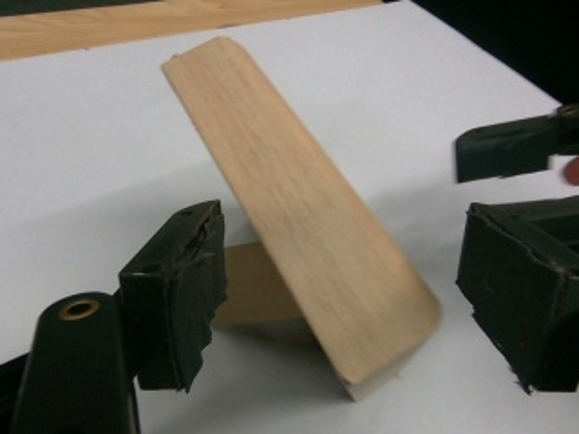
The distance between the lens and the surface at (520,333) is 73 mm.
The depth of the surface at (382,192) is 280 mm.
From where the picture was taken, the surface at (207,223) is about 90 mm away.
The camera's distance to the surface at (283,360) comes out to 194 mm.
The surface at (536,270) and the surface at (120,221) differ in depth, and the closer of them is the surface at (536,270).
